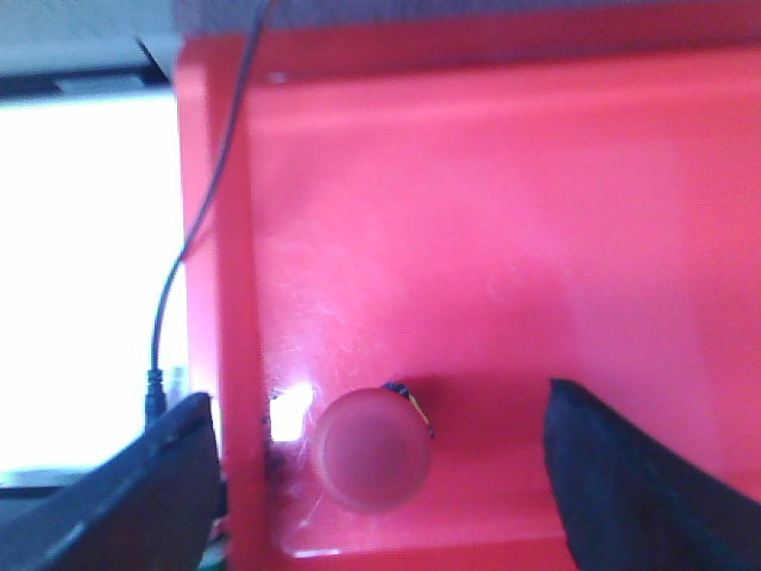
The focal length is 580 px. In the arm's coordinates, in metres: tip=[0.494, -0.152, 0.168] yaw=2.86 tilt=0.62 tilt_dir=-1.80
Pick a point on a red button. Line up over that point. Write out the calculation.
Red button: pixel (371, 447)
Spot straight below the gripper: (395, 430)
Gap right in the picture ≈ -0.008 m
Gap up in the picture ≈ -0.004 m
Picture right, in the arm's axes = (cos(yaw), sin(yaw)) = (cos(2.86), sin(2.86)) = (-0.961, 0.278)
Picture up, in the arm's axes = (-sin(yaw), cos(yaw)) = (-0.278, -0.961)
Move = gap right × picture right + gap up × picture up = -0.008 × (-0.961, 0.278) + (-0.004) × (-0.278, -0.961) = (0.009, 0.002) m
New position = tip + move = (0.494, -0.152) + (0.009, 0.002) = (0.503, -0.150) m
Length of the move = √(0.009² + 0.002²) = 0.009 m
Lined up already (within 0.02 m)? 0.009 < 0.02, so yes
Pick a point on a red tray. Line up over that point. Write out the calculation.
Red tray: pixel (501, 237)
Spot straight below the gripper: (395, 430)
Gap right in the picture ≈ 0.050 m
Gap up in the picture ≈ 0.085 m
Picture right, in the arm's axes = (cos(yaw), sin(yaw)) = (cos(2.86), sin(2.86)) = (-0.961, 0.278)
Picture up, in the arm's axes = (-sin(yaw), cos(yaw)) = (-0.278, -0.961)
Move = gap right × picture right + gap up × picture up = 0.050 × (-0.961, 0.278) + 0.085 × (-0.278, -0.961) = (-0.072, -0.068) m
New position = tip + move = (0.494, -0.152) + (-0.072, -0.068) = (0.422, -0.220) m
Length of the move = √((-0.072)² + (-0.068)²) = 0.099 m
Lined up already (within 0.02 m)? 0.099 ≥ 0.02, so no
